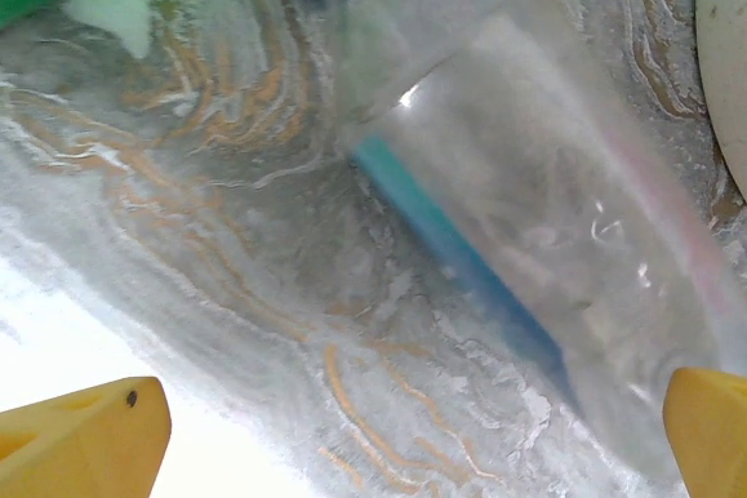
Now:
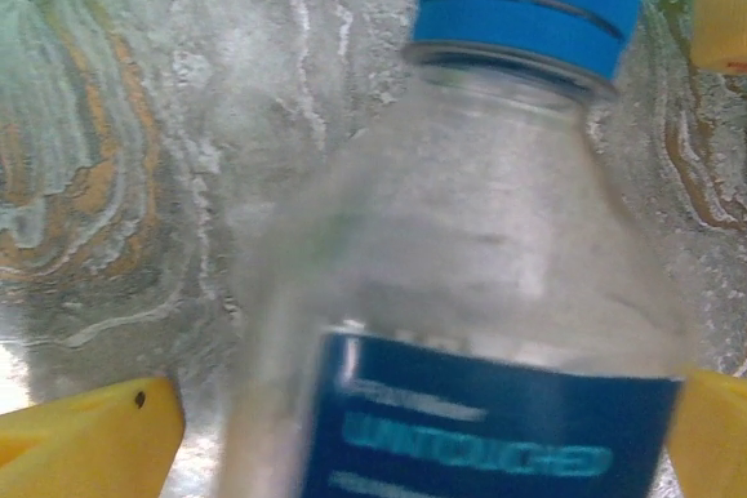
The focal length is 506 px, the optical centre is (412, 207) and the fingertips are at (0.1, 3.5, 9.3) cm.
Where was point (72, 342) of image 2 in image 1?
[257, 185]
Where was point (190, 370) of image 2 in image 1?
[329, 207]
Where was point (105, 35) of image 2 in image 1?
out of view
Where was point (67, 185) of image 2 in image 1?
[254, 82]
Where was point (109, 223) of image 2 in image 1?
[278, 108]
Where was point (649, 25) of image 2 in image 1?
out of view
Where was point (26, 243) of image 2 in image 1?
[231, 119]
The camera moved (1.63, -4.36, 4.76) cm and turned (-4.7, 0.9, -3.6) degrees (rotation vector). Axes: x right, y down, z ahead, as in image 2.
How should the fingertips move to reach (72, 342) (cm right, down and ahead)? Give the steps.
In image 1: (257, 185)
Lens distortion: small
With the camera's turn undone = (257, 185) rotated by (4.7, -0.9, 3.6) degrees = (250, 133)
Disparity in y = 133 − 342 = -209 px
Pixels from centre = 133 − 207 = -74 px
Depth = (focal length × move down − pixels from centre × move ahead) ÷ disparity = (506 × (-4.36) − (-74) × 4.76) ÷ (-209) = (-2206.16 − (-352.24)) ÷ (-209) = -1853.92 ÷ (-209) = 8.9 cm
Right of the camera = (x − centre x) × depth ÷ focal length = (72 − 412) × 8.9 ÷ 506 = -6.0 cm
Down from the camera = (y − centre y) × depth ÷ focal length = (342 − 207) × 8.9 ÷ 506 = 2.4 cm
From the fingertips = (right, down, depth) − fingertips = (-6.0, 2.4, 8.9) − (0.1, 3.5, 9.3) = (-6.1, -1.1, -0.4) cm
Would closing now pinch that exact spot? no
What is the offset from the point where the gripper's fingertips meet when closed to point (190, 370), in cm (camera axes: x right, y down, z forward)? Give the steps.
In image 1: (329, 207)
Lens distortion: small
With the camera's turn undone = (329, 207) rotated by (4.7, -0.9, 3.6) degrees = (322, 160)
Disparity in y = 160 − 370 = -210 px
Pixels from centre = 160 − 207 = -47 px
Depth = (focal length × move down − pixels from centre × move ahead) ÷ disparity = (506 × (-4.36) − (-47) × 4.76) ÷ (-210) = (-2206.16 − (-223.72)) ÷ (-210) = -1982.44 ÷ (-210) = 9.4 cm
Right of the camera = (x − centre x) × depth ÷ focal length = (190 − 412) × 9.4 ÷ 506 = -4.1 cm
Down from the camera = (y − centre y) × depth ÷ focal length = (370 − 207) × 9.4 ÷ 506 = 3.0 cm
From the fingertips = (right, down, depth) − fingertips = (-4.1, 3.0, 9.4) − (0.1, 3.5, 9.3) = (-4.2, -0.5, 0.1) cm
Would closing now pinch that exact spot? maybe
